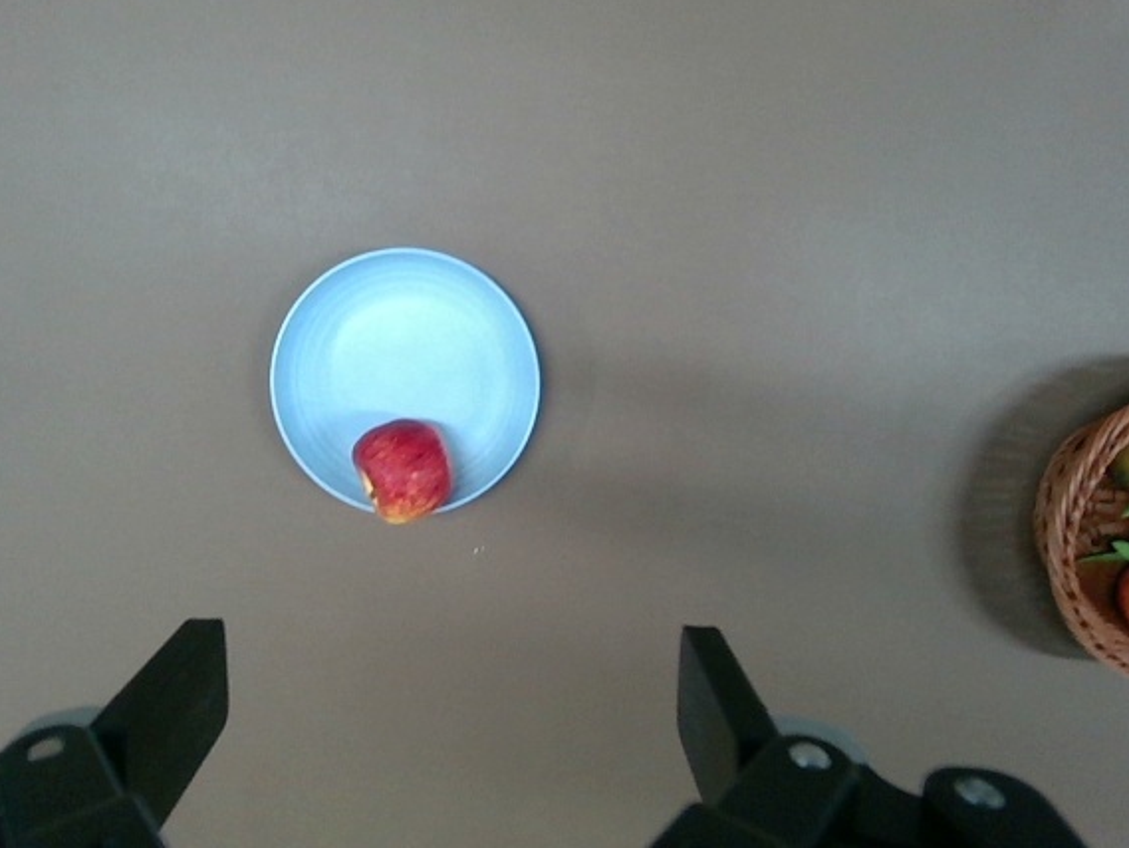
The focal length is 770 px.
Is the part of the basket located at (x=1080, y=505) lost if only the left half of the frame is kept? Yes.
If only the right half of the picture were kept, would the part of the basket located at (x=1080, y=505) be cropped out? No.
